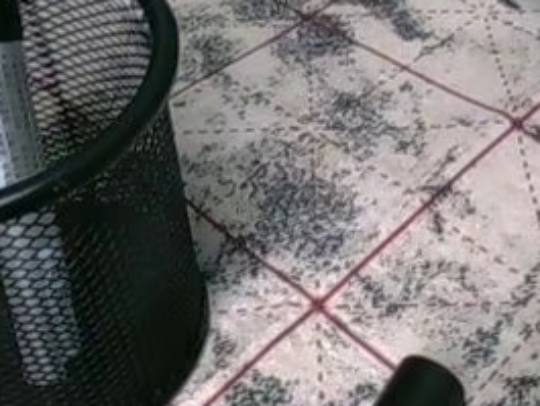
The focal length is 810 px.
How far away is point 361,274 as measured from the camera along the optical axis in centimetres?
24.0

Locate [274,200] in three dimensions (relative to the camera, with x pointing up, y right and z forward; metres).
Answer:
(0.001, 0.001, 0.260)

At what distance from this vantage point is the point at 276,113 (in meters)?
0.287

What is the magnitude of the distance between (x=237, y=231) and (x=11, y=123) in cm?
8.9

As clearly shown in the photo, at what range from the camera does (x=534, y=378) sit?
0.702ft

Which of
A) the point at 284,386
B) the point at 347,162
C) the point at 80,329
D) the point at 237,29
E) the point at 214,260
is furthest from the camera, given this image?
the point at 237,29

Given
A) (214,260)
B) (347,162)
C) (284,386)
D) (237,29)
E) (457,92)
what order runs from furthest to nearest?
1. (237,29)
2. (457,92)
3. (347,162)
4. (214,260)
5. (284,386)

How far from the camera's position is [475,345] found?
0.222 meters

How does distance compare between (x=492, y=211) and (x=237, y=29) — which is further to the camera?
(x=237, y=29)

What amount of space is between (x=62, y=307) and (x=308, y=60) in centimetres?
17.0

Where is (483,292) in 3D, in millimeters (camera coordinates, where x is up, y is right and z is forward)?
(-26, 63, 233)

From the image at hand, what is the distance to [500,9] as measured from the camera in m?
0.324

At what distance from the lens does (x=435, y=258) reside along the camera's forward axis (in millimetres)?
242

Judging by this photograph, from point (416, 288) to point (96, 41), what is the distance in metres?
0.113

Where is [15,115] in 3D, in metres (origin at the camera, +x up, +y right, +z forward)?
(0.020, -0.057, 0.183)

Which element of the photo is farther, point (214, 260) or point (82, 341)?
point (214, 260)

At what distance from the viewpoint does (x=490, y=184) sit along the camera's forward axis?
26.0 centimetres

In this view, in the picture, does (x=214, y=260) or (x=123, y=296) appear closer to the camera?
(x=123, y=296)

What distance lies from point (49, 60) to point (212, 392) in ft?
0.322

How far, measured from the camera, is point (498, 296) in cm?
23.2

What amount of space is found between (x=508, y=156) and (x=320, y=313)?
89mm

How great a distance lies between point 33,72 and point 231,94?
0.093m

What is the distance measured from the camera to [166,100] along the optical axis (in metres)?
0.155
